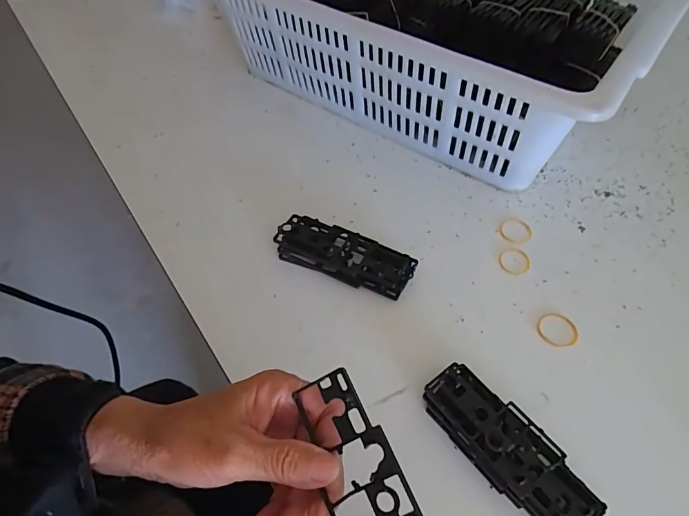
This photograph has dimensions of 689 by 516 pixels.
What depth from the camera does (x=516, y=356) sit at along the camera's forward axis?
349mm

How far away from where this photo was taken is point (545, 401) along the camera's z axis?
32.5 cm

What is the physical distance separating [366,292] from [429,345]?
0.236 feet

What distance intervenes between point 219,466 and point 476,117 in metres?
0.36

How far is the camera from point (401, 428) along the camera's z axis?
31.5 centimetres

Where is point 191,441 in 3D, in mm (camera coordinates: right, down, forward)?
(-79, 95, 221)

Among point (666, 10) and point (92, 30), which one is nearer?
point (666, 10)

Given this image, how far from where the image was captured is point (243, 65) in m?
0.60

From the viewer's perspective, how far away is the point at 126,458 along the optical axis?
0.23 m

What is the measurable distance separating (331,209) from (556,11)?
35.7 centimetres

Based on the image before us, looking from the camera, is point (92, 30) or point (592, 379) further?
point (92, 30)

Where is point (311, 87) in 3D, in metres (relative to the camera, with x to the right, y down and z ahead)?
(-0.042, -0.215, 0.541)

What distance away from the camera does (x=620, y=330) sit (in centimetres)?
36.4

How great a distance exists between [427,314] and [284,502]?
19.2 centimetres

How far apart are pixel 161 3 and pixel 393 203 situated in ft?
1.83

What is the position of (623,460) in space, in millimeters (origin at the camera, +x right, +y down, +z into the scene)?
(199, 144, 305)

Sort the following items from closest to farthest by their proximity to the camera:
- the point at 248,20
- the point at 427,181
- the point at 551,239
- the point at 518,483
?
1. the point at 518,483
2. the point at 551,239
3. the point at 427,181
4. the point at 248,20

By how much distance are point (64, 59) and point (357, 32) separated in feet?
1.96

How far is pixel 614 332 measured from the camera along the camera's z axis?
0.36 meters

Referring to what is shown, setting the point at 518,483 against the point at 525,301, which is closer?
the point at 518,483

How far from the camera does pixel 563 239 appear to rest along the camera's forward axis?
16.64 inches

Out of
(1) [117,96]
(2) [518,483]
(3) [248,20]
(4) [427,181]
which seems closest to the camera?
(2) [518,483]

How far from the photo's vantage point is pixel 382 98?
0.47 metres
